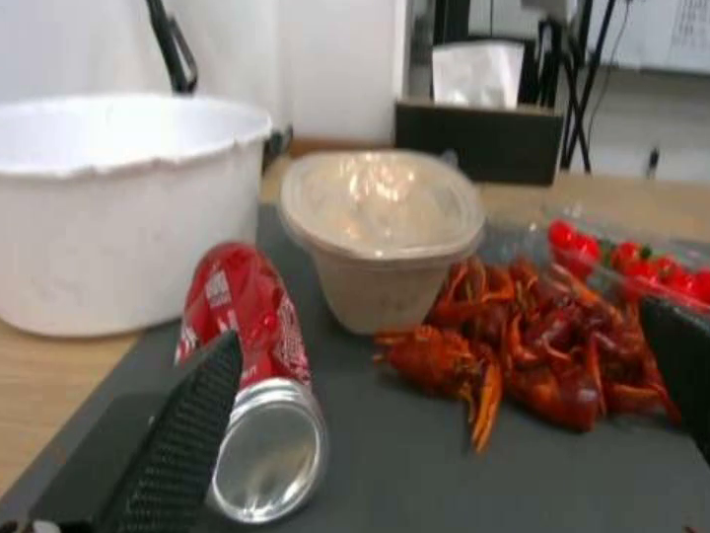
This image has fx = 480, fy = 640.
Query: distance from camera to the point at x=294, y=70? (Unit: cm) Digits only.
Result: 71
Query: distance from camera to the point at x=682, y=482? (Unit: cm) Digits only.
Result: 23
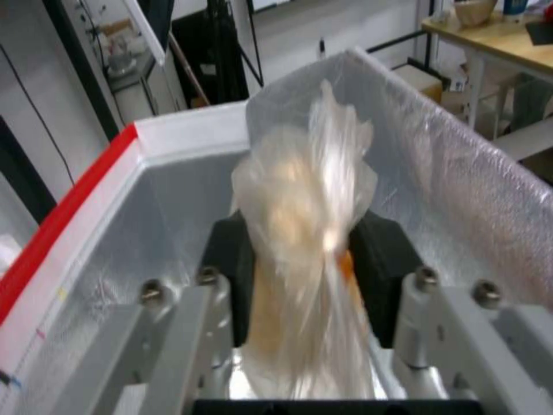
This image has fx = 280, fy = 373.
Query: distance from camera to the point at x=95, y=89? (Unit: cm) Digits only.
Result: 103
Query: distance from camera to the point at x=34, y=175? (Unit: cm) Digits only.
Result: 67
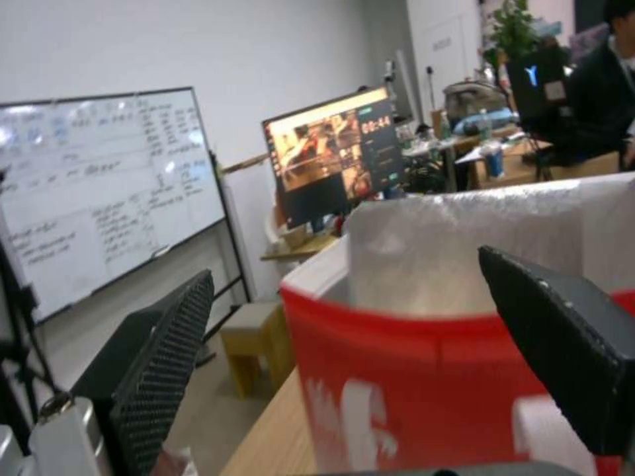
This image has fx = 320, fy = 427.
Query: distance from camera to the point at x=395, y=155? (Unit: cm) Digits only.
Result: 150
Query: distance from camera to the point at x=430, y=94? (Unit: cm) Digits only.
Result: 527
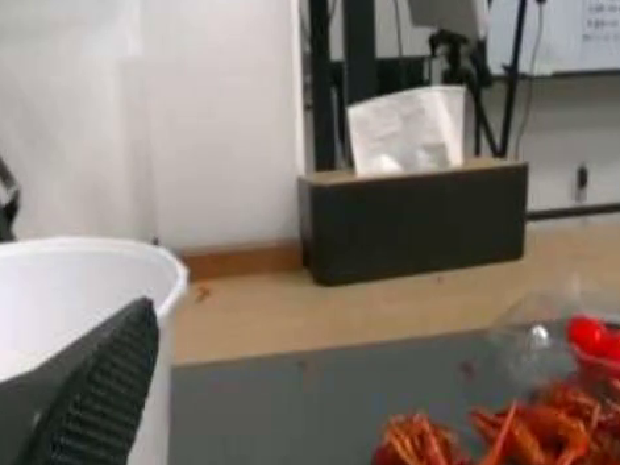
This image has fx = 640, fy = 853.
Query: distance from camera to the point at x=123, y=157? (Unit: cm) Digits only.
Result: 71
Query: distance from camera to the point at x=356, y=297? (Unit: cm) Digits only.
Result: 61
